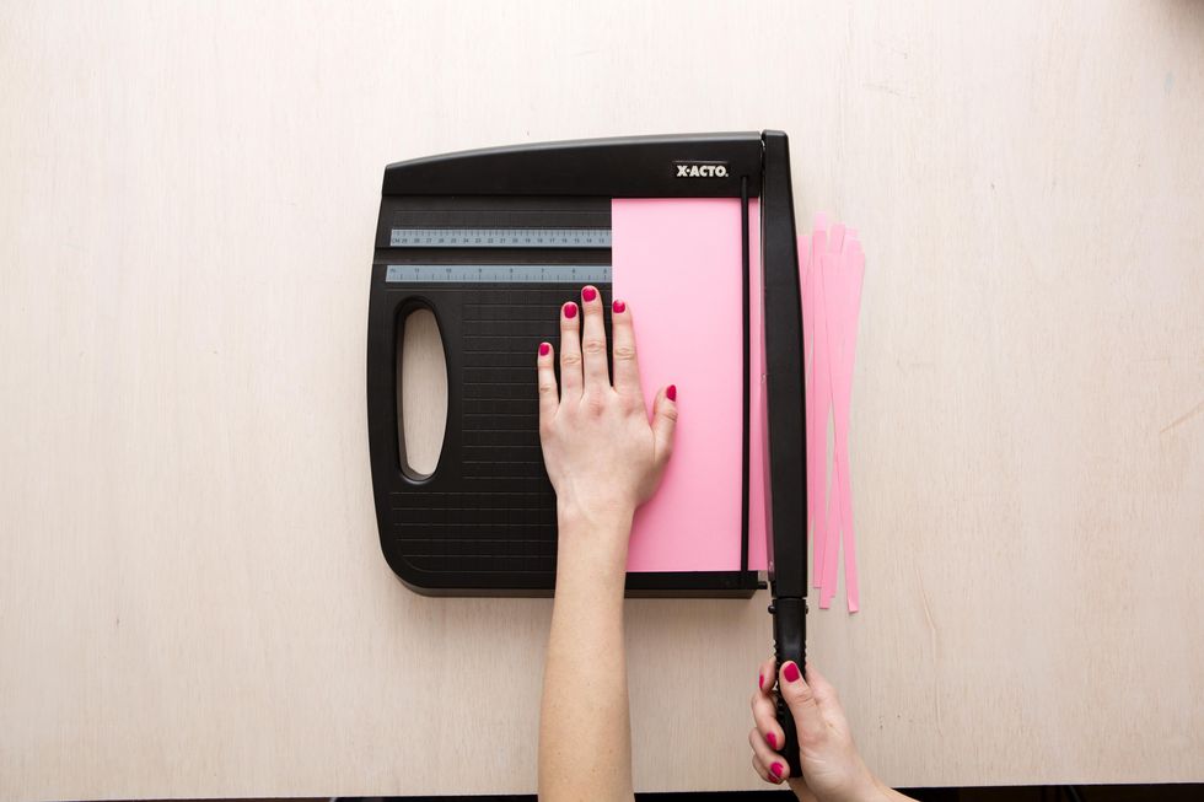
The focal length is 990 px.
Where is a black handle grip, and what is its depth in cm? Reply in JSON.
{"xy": [789, 652], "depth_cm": 68.8}
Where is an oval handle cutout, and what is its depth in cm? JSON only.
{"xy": [420, 392], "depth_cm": 77.5}
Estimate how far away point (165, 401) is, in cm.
77.2
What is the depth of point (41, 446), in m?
0.77
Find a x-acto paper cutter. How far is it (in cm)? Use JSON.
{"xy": [684, 334], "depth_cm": 74.3}
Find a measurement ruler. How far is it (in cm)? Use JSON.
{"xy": [498, 274], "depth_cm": 74.7}
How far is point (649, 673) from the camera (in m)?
0.75
